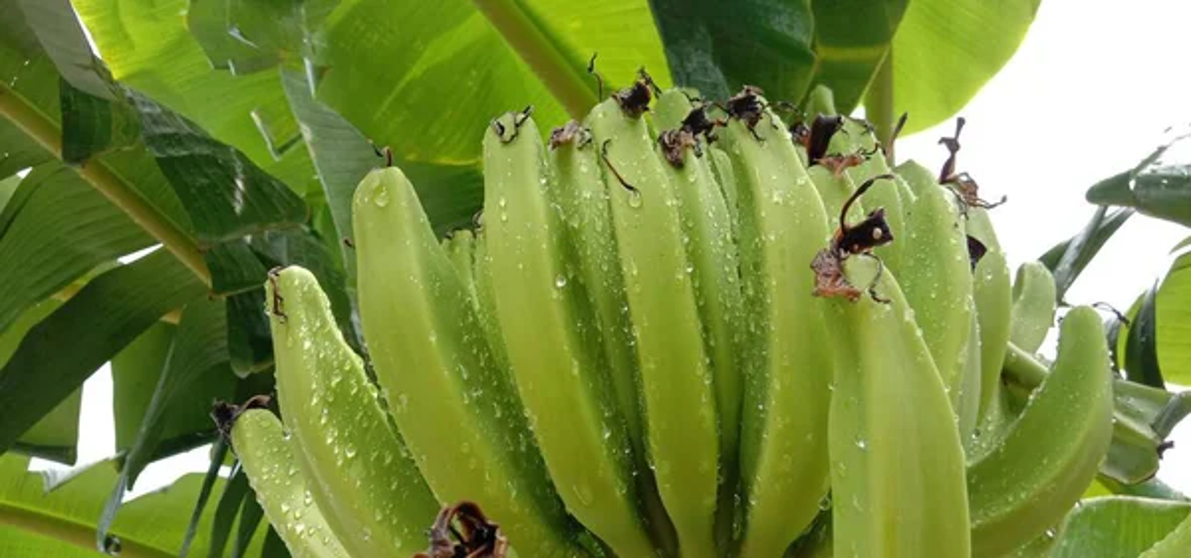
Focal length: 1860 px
Prompt: the surface at (1182, 169) or the surface at (796, 406) nearer to camera
Tell me briefly.
Response: The surface at (796, 406) is the nearer one.

Prompt: the depth at the surface at (924, 225) in cm? Tell me briefly.
Response: Looks like 72.4 centimetres.

Prompt: Please determine how far apart the unripe banana at (709, 284) and the surface at (924, 225) are. (in cm) Tell me briefly.
Response: approx 9.1 centimetres

Prompt: please estimate depth for the unripe banana at (709, 284)
(in cm) Tell me briefly.
Response: Depth: 69.9 centimetres.

Prompt: How far does the camera sit from the surface at (574, 231) in cm? Tell me briefly.
Response: The surface at (574, 231) sits about 70.7 centimetres away.

Prompt: Based on this photo, what's the distance between the surface at (1182, 169) and the surface at (574, 231) in cm? Tell me briefly.
Response: About 34.4 centimetres apart.

